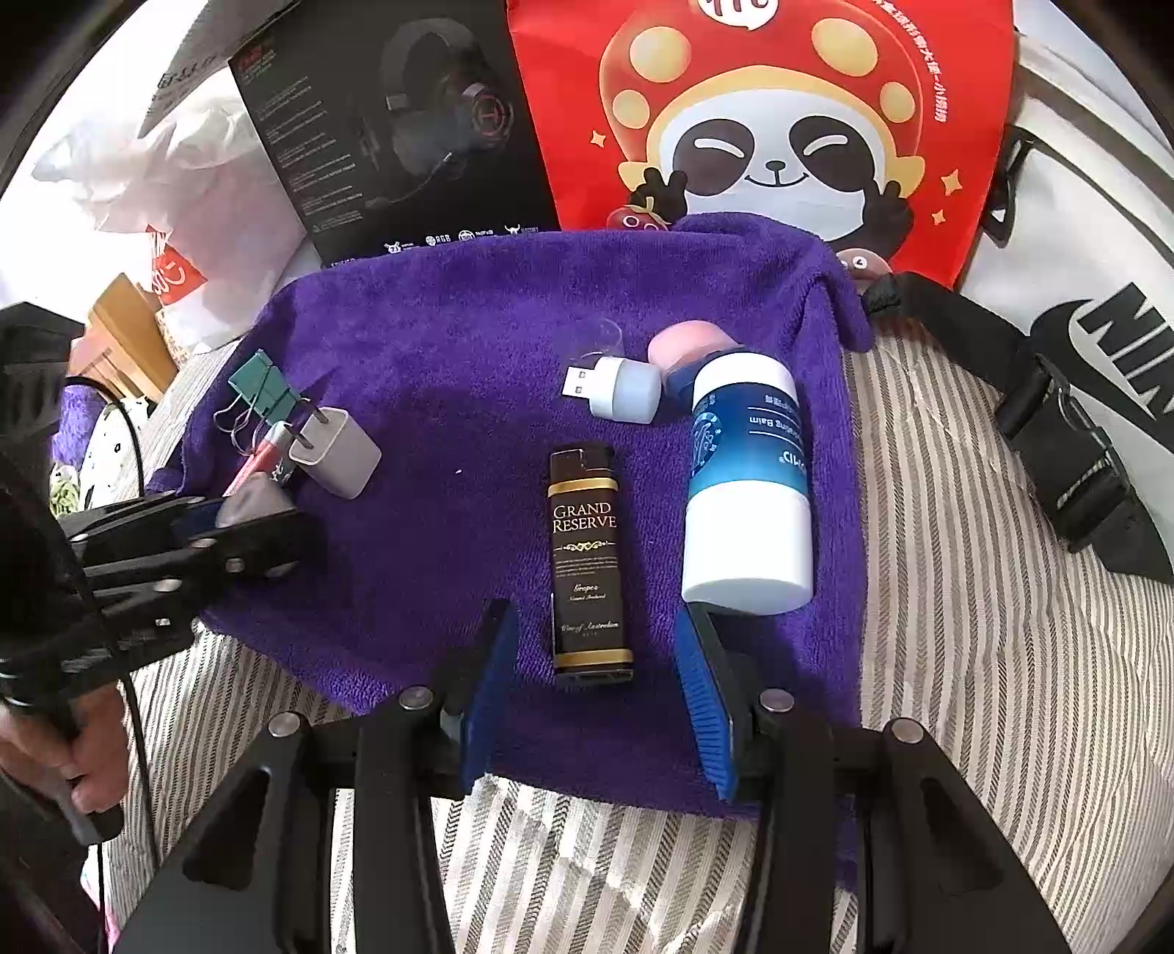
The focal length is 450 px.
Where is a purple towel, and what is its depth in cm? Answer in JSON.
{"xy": [438, 346], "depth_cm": 21.1}
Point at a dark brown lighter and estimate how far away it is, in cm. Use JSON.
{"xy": [593, 650], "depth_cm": 12.1}
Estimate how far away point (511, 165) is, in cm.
19.8
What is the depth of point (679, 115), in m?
0.143
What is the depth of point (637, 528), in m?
0.146
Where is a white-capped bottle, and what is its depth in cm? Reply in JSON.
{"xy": [748, 518], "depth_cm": 10.6}
